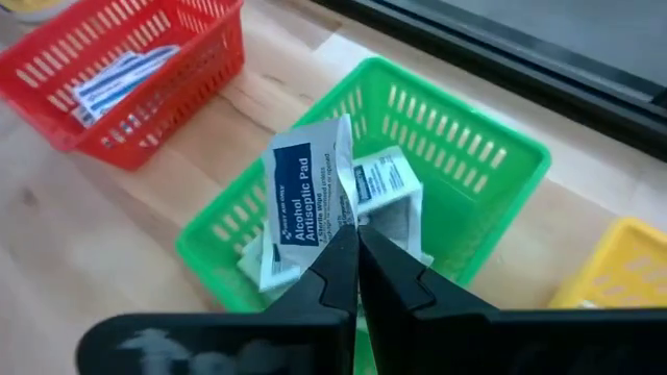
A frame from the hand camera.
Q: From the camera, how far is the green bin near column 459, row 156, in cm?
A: Its depth is about 19.8 cm.
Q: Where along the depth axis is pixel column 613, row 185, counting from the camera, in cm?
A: 20.7 cm.
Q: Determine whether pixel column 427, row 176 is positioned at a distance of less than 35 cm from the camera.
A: yes
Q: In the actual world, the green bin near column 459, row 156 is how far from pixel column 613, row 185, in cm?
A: I get 10.1 cm.
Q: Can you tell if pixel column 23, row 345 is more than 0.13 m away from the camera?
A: yes
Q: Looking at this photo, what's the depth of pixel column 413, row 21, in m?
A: Its depth is about 0.264 m.
